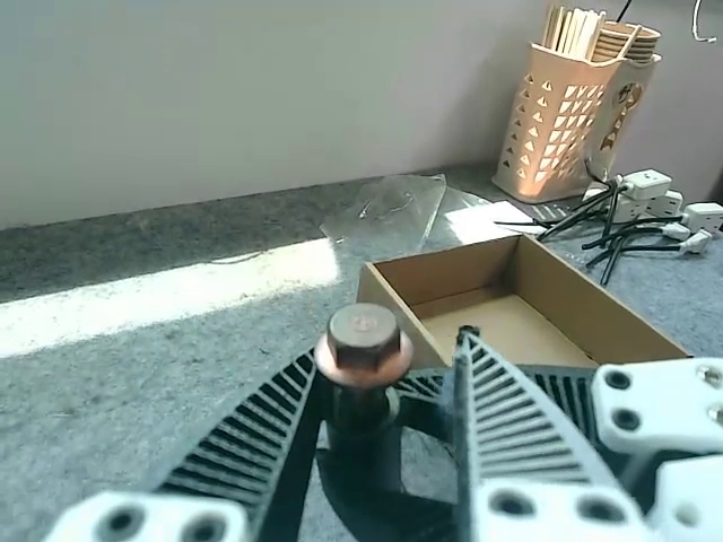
is the surface at 236,254 further away than 0.7 m from cam
A. Yes
B. No
B. No
Estimate depth: the black sleeve near 362,435.
A. 0.119 m
B. 0.073 m
A. 0.119 m
How far into the scene is the surface at 582,226, counting from the camera?
A. 0.570 m
B. 1.024 m
C. 0.317 m
A. 0.570 m
Roughly how far is the surface at 695,312 from the black sleeve near 362,435 in the actual scene?
A. 0.103 m
B. 0.168 m
C. 0.273 m
D. 0.444 m
D. 0.444 m
Depth reading at the surface at 695,312?
A. 0.859 m
B. 0.452 m
C. 0.238 m
B. 0.452 m
